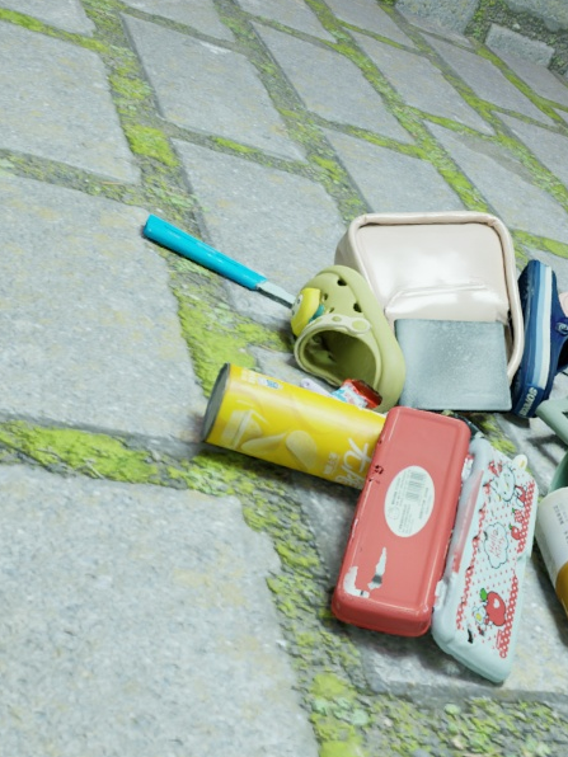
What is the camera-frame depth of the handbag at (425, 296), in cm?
124.7
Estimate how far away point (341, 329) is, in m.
1.10
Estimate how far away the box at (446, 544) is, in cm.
91.2
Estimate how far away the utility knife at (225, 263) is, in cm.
124.9
